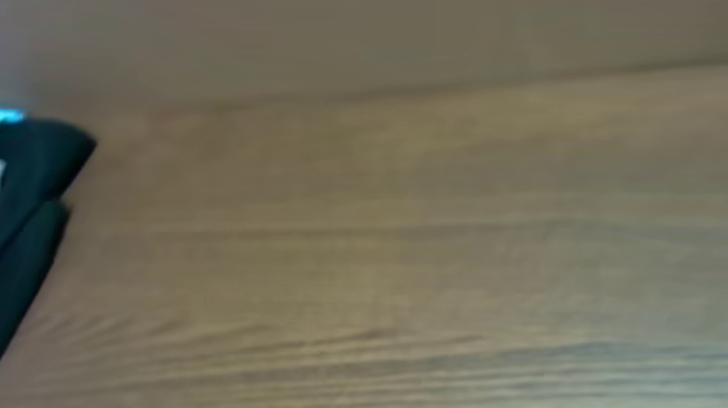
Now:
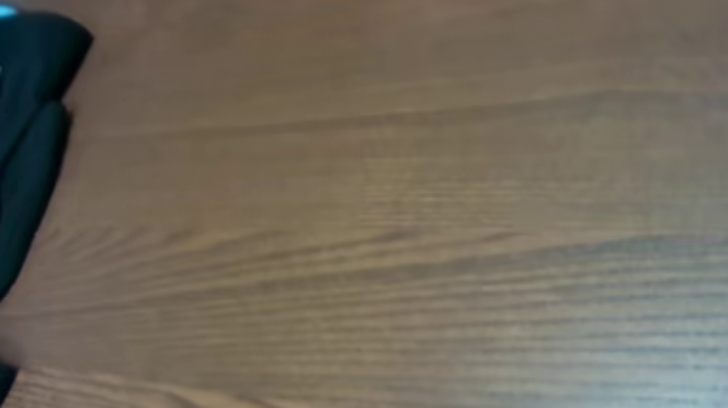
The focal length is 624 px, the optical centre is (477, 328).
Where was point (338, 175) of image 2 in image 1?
[323, 278]
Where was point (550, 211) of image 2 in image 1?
[513, 318]
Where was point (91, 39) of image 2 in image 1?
[93, 145]
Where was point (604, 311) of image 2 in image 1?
[559, 406]
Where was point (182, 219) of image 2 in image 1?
[172, 311]
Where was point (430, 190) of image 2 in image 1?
[406, 295]
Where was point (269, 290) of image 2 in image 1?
[252, 379]
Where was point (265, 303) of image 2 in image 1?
[248, 392]
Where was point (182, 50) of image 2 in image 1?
[182, 160]
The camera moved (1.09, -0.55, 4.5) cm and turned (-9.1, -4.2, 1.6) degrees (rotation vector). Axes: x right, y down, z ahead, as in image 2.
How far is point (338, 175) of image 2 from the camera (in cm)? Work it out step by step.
In image 1: (323, 278)
Lens distortion: small
With the camera's turn undone = (323, 278) rotated by (9.1, 4.2, -1.6) degrees = (365, 181)
Shift in x = 365 - 338 = 27 px
Pixels from centre = 365 - 477 = -112 px
Depth = (focal length * move right - pixels from centre * move ahead) / shift = (624 * 1.09 - (-112) * 4.5) / 27 = (680.16 - (-504)) / 27 = 1184.16 / 27 = 43.9 cm
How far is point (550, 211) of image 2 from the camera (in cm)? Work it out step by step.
In image 1: (513, 318)
Lens distortion: small
With the camera's turn undone = (513, 318) rotated by (9.1, 4.2, -1.6) degrees = (558, 216)
Shift in x = 558 - 550 = 8 px, too small to triangulate
Estimated depth ≈ 37.5 cm
